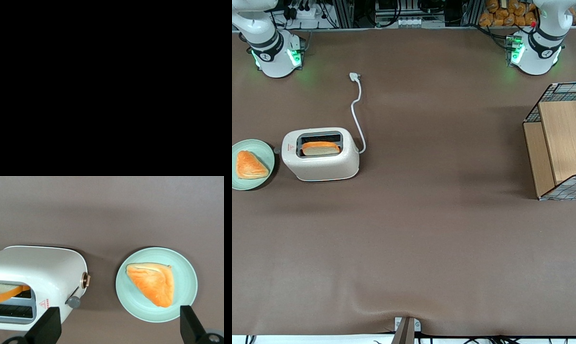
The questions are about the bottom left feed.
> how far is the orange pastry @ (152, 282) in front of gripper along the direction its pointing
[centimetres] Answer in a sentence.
Projected onto the approach axis, the distance from the fingertips to the orange pastry @ (152, 282) comes to 30.7cm.
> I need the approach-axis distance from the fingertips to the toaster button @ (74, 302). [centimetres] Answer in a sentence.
To be level with the toaster button @ (74, 302), the gripper must still advance 21.8cm.
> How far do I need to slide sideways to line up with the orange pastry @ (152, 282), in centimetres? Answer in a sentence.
The left-right offset of the orange pastry @ (152, 282) with respect to the end effector is 4.8cm right.
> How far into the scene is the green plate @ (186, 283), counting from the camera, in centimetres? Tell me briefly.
The green plate @ (186, 283) sits 50.6cm from the camera.
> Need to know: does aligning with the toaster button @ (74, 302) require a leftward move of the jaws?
yes
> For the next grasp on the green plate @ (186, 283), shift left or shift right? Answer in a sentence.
With the gripper as reference, the green plate @ (186, 283) sits to the right.
